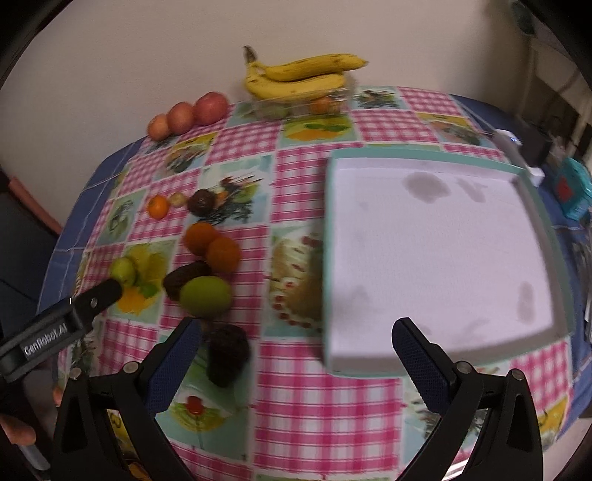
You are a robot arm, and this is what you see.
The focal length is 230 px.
the spot at pixel (x=191, y=111) depth estimate: 39.7 cm
nearest to cam (the spot at pixel (x=365, y=224)|the spot at pixel (x=378, y=390)): The spot at pixel (x=378, y=390)
depth reading for the spot at pixel (x=346, y=406): 15.2 cm
camera-to-spot at pixel (x=212, y=159) distance: 33.2 cm
